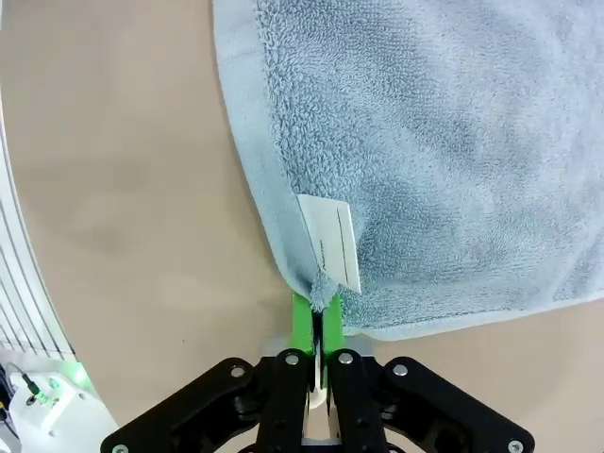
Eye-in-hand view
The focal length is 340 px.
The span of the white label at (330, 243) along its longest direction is 3.9cm.
